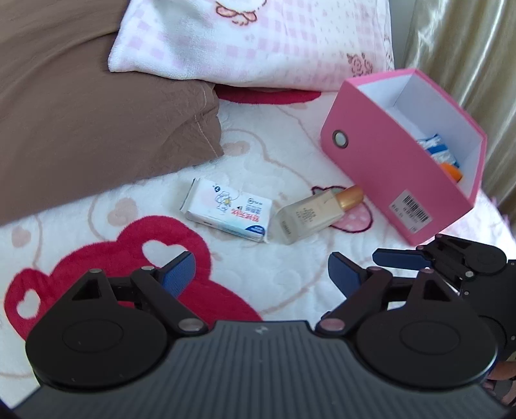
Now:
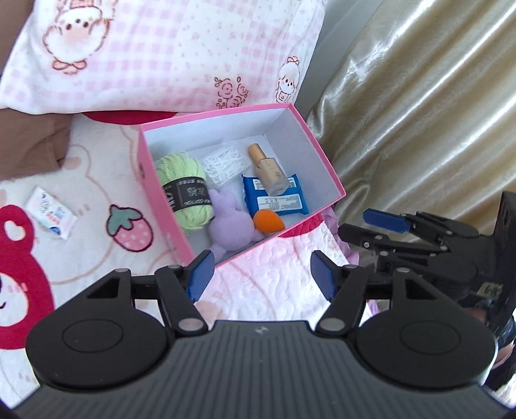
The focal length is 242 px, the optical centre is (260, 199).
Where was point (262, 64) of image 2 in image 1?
[374, 40]
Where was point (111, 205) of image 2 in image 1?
[313, 188]
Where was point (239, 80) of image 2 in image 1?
[364, 56]
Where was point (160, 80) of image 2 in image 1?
[312, 51]
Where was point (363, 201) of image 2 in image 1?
hidden
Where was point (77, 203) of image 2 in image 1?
[268, 193]
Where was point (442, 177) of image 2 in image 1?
out of view
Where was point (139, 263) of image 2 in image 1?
[371, 244]
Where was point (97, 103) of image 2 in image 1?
[266, 68]
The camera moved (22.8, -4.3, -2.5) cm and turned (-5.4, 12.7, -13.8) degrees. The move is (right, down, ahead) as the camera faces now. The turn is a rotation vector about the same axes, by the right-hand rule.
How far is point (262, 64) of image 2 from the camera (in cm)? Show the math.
Same point in image 1: (374, 40)
Lens distortion: too large to triangulate
Depth: about 44.3 cm
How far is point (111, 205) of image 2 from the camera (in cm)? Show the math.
Same point in image 1: (313, 188)
Lens distortion: too large to triangulate
Depth: about 31.3 cm
